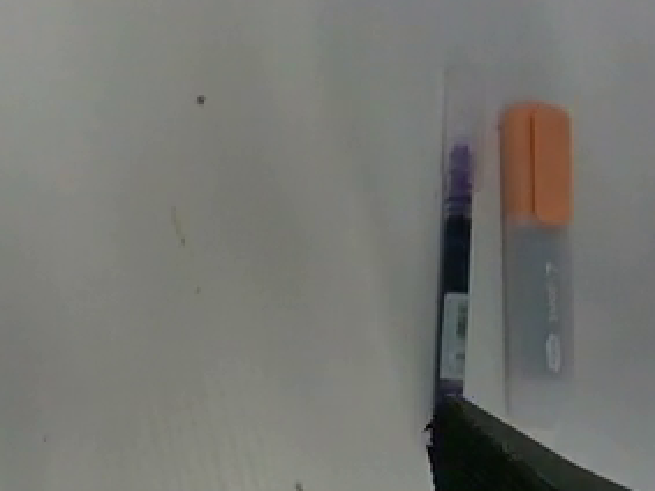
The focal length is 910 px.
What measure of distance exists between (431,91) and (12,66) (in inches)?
5.93

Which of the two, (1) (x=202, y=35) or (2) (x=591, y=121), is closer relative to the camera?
(1) (x=202, y=35)

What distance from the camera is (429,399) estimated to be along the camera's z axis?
328mm

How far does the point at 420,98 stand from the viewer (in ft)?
1.132

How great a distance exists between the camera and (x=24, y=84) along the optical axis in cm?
29.5

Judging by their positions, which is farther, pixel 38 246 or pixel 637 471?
pixel 637 471

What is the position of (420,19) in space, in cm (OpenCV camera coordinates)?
(3.3, -8.3, 35.0)

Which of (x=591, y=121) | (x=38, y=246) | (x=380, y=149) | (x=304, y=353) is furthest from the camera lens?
(x=591, y=121)

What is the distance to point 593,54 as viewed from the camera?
0.374m

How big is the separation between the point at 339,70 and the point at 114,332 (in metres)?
0.124

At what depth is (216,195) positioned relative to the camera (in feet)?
1.023

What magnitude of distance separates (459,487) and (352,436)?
182 mm

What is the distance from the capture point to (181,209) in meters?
0.307

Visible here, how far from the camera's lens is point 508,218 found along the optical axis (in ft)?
1.130

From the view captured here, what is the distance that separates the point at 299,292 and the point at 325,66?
83mm

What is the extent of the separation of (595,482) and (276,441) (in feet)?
0.671

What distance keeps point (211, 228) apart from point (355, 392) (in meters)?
0.076

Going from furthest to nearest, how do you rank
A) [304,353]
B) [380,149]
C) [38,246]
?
[380,149]
[304,353]
[38,246]

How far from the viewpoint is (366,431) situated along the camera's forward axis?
317 millimetres

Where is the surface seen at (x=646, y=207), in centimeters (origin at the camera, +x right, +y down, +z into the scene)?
(12.0, -1.4, 37.2)

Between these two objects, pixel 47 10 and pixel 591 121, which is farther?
pixel 591 121

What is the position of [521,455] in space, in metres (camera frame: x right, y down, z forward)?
(0.024, 0.027, 0.119)

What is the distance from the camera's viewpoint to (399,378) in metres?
0.325
